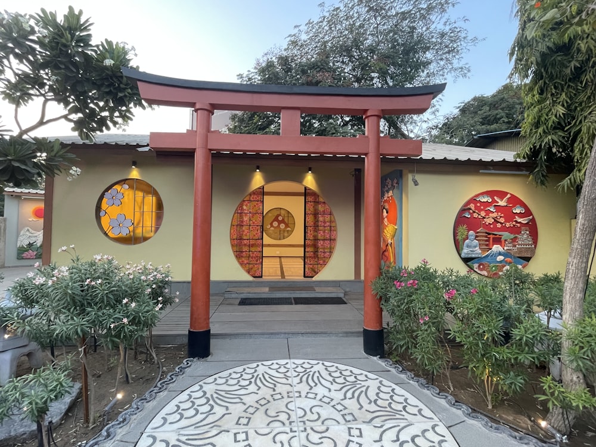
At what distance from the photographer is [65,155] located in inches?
166

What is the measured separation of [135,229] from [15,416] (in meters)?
4.05

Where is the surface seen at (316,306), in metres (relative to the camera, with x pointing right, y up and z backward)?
(0.34, -1.50, -4.93)

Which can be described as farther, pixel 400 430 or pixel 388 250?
pixel 388 250

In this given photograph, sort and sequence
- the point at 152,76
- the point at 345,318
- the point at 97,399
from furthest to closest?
the point at 345,318 > the point at 152,76 > the point at 97,399

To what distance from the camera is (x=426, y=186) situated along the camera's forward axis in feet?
18.0

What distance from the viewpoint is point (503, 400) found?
2617mm

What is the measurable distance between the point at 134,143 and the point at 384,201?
5.58 m

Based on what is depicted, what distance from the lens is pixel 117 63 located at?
4352 millimetres

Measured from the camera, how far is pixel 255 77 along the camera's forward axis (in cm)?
1156

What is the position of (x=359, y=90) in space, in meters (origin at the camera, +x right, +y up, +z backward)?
(0.78, 1.68, -3.43)

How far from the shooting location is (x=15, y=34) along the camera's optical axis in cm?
387

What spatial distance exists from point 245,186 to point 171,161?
1.61 m

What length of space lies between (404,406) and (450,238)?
13.3ft

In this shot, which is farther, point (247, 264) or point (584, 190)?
point (247, 264)

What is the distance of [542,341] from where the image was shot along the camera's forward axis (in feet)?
7.06

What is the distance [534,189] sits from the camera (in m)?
5.66

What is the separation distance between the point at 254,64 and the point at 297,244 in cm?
793

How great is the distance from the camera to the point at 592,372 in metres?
1.90

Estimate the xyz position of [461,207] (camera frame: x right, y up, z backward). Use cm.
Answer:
(330, 33, -552)

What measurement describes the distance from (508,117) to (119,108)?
1863 cm

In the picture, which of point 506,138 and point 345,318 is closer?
point 345,318

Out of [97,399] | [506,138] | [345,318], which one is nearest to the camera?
[97,399]
